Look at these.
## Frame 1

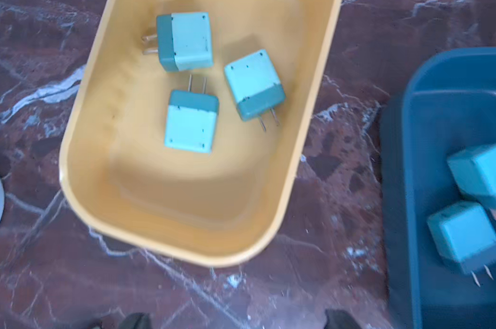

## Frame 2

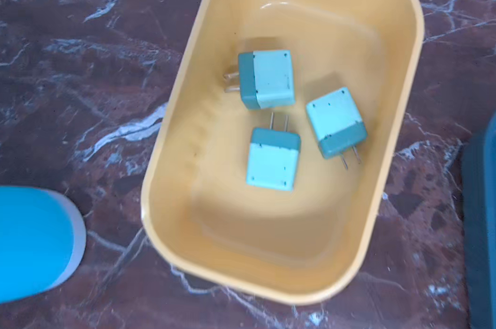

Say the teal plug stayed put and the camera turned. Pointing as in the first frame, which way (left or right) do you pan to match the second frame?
left
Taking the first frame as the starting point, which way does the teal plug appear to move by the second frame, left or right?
right
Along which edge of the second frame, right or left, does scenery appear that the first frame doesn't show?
left
